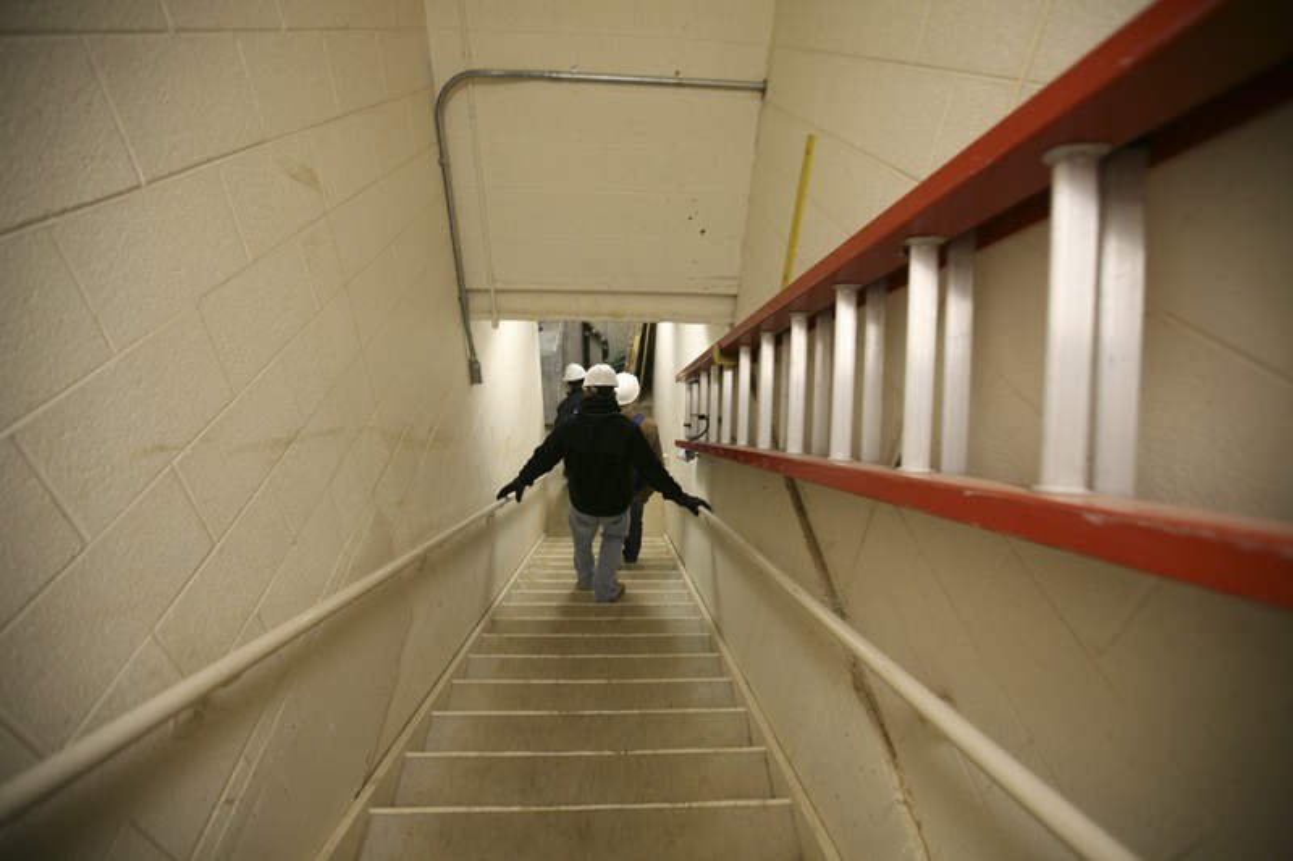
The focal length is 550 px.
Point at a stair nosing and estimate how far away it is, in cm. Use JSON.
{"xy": [585, 808], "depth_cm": 148.7}
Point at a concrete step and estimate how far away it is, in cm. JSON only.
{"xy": [582, 777], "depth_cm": 163.5}
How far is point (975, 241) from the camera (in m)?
0.929
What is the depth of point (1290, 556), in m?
0.532
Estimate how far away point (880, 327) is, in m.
1.142
